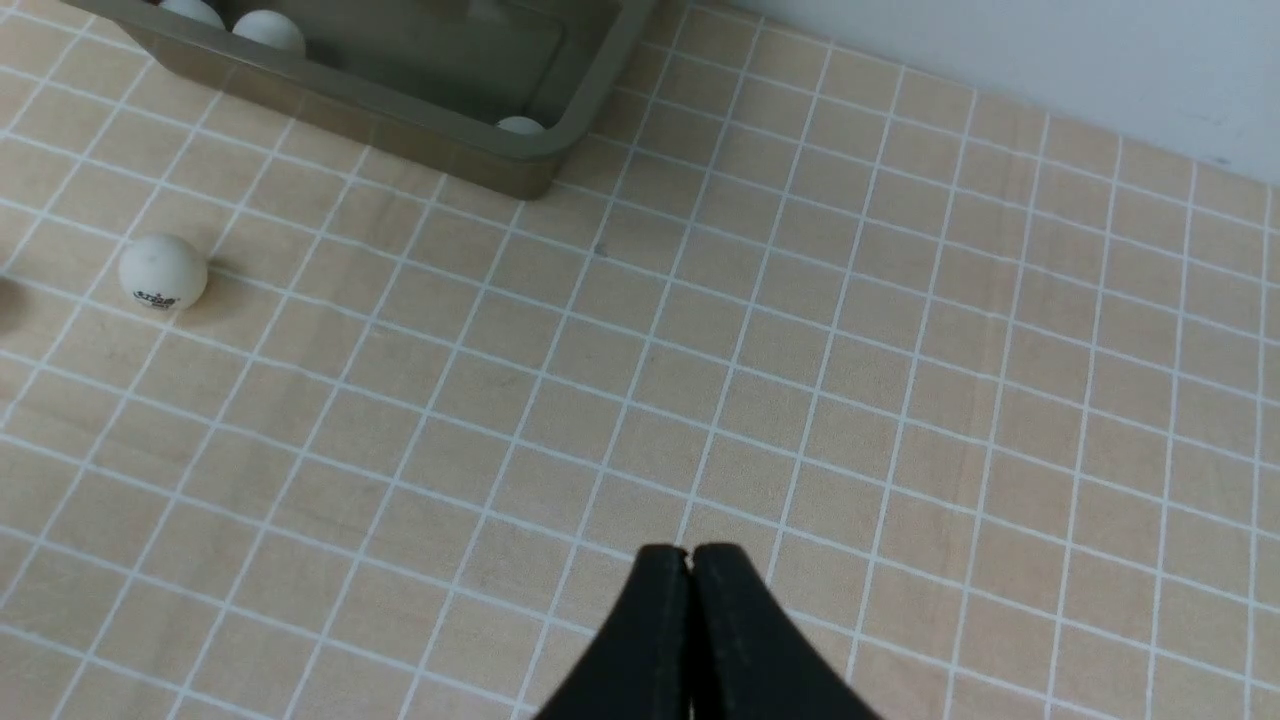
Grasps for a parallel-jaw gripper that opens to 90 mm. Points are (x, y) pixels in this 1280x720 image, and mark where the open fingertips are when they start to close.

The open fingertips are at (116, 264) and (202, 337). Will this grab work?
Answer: Yes

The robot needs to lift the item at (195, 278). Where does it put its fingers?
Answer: [[160, 352], [188, 222]]

